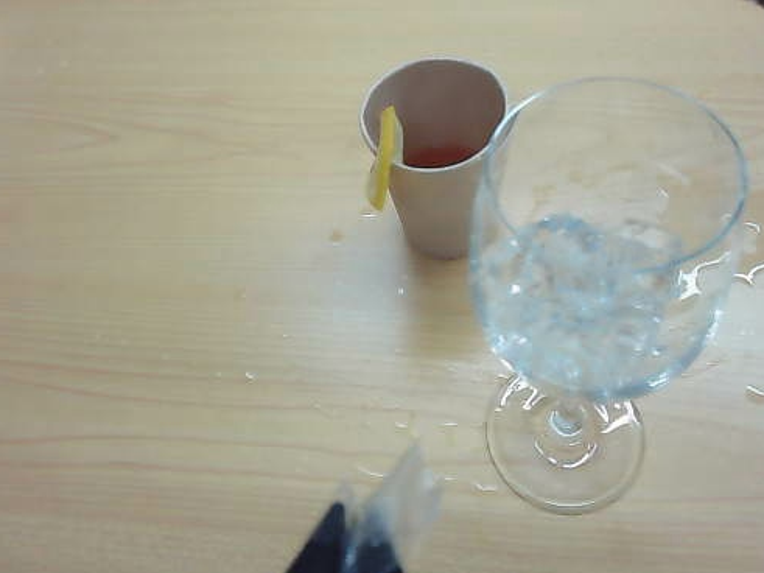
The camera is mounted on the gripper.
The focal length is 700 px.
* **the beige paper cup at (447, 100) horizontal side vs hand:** right
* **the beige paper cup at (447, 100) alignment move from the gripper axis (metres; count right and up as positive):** [0.020, -0.034]
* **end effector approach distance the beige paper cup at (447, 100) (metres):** 0.305
